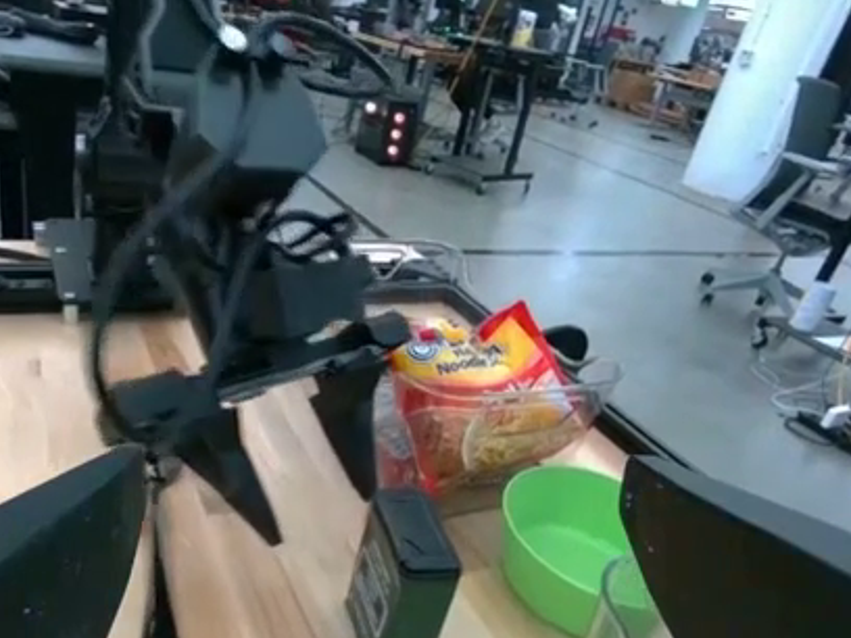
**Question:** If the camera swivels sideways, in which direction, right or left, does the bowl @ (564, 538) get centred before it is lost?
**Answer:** right

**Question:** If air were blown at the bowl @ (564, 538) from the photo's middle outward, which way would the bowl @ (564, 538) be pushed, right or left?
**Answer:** right

